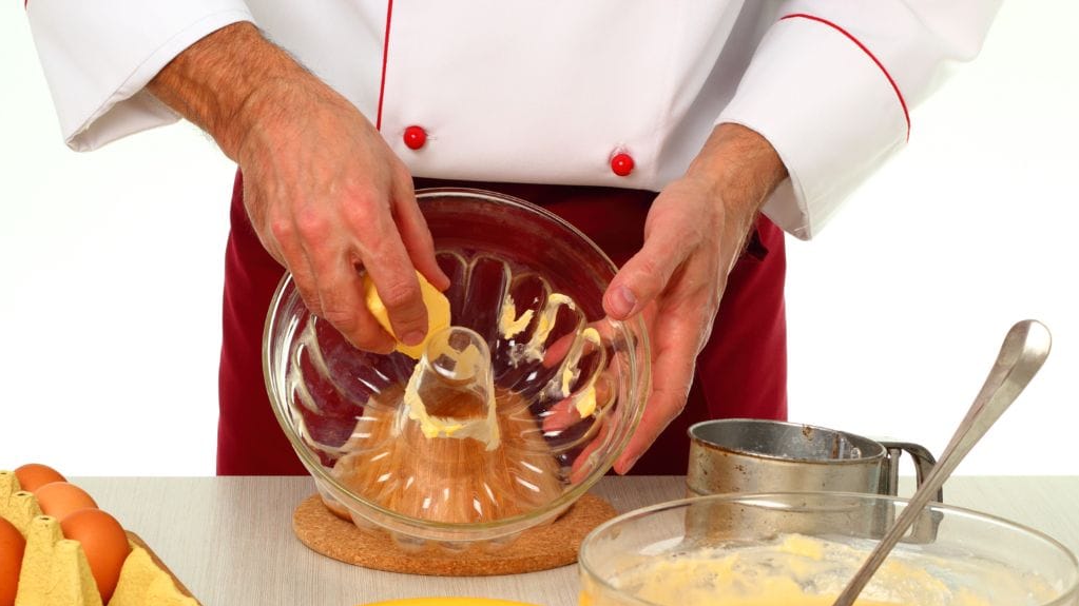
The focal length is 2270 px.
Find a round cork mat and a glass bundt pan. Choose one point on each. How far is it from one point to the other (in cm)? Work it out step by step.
Round cork mat: pixel (447, 563), depth ≈ 138.5 cm
Glass bundt pan: pixel (468, 386), depth ≈ 137.4 cm
Difference across the image ≈ 10.9 cm
Depth difference = 138.5 - 137.4 = 1.1 cm
Straight-line distance = √(difference across the image² + depth difference²) = √(10.9² + 1.1²) = 11.0 cm
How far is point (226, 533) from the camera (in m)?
1.461
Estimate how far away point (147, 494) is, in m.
1.553
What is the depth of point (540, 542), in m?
1.416
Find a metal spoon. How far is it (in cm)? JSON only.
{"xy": [966, 436], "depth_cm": 113.5}
